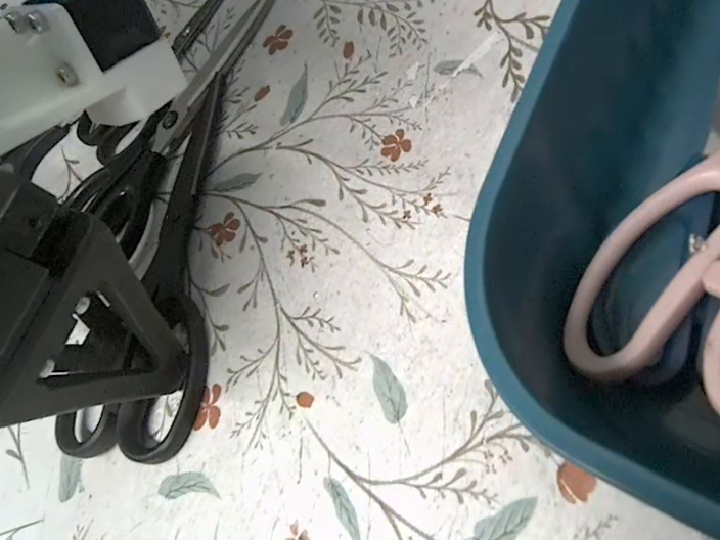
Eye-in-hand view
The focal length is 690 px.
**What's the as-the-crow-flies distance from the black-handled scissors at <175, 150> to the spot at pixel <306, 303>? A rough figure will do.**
The spot at pixel <306, 303> lies at a distance from the black-handled scissors at <175, 150> of about 117 mm.

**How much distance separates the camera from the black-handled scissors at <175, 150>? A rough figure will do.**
The image puts the black-handled scissors at <175, 150> at a depth of 356 mm.

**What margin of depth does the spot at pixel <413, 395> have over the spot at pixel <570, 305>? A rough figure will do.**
Measured from the camera, the spot at pixel <413, 395> sits behind the spot at pixel <570, 305> by 45 mm.

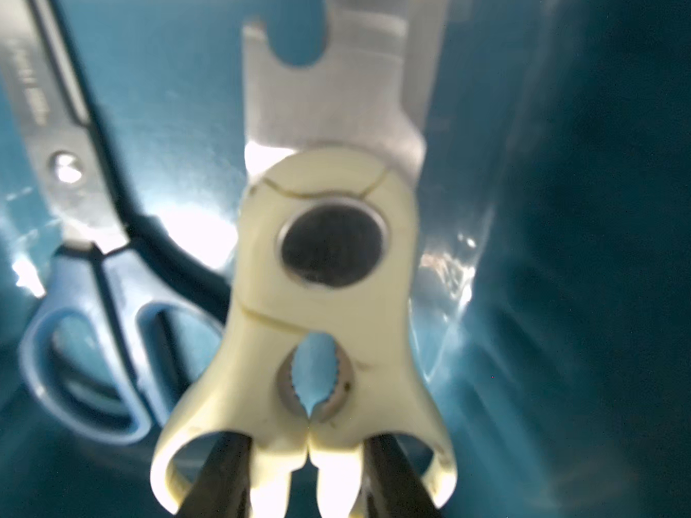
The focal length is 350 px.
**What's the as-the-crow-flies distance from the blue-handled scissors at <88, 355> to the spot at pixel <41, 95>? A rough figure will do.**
The spot at pixel <41, 95> lies at a distance from the blue-handled scissors at <88, 355> of about 77 mm.

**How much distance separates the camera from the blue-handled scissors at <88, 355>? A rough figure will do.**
The image puts the blue-handled scissors at <88, 355> at a depth of 109 mm.

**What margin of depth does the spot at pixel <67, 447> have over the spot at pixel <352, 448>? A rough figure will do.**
Measured from the camera, the spot at pixel <67, 447> sits behind the spot at pixel <352, 448> by 30 mm.

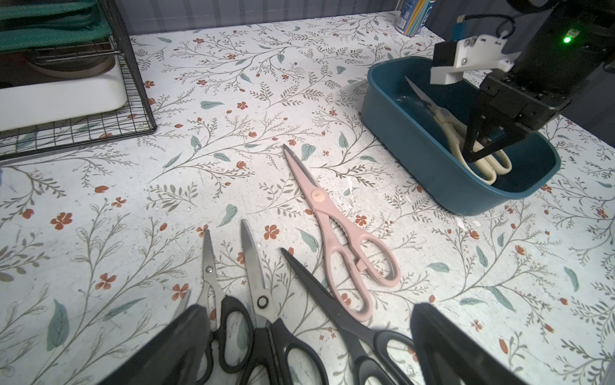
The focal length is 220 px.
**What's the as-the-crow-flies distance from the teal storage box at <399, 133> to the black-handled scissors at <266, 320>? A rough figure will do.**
The black-handled scissors at <266, 320> lie at a distance from the teal storage box at <399, 133> of about 250 mm.

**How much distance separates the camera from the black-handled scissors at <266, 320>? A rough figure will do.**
The image puts the black-handled scissors at <266, 320> at a depth of 184 mm.

